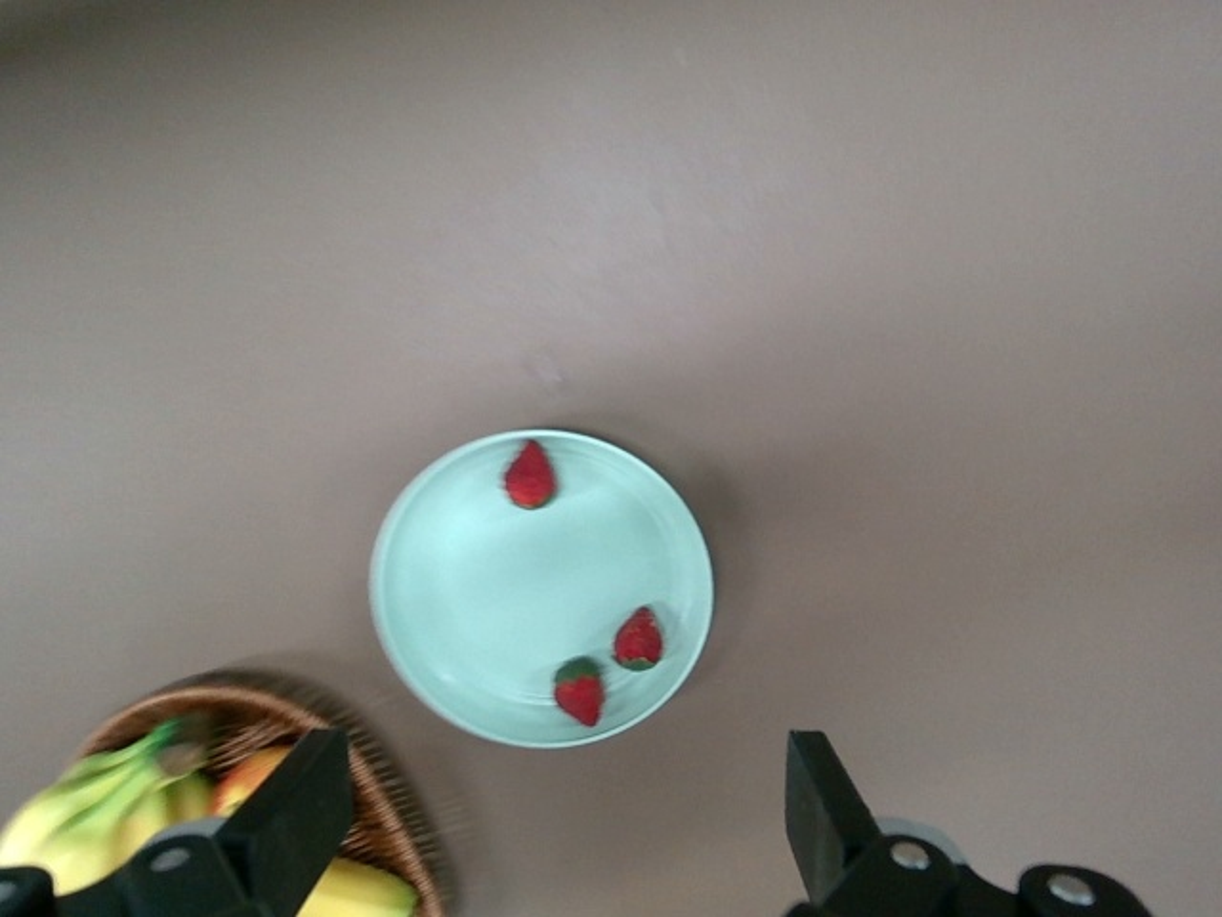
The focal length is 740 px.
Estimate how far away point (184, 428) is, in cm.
44.3
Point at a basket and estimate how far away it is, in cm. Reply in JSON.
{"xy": [392, 814], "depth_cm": 45.5}
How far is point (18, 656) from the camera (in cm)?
47.4
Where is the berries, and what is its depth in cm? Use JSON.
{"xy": [531, 474], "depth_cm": 41.6}
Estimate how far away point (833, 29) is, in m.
0.39
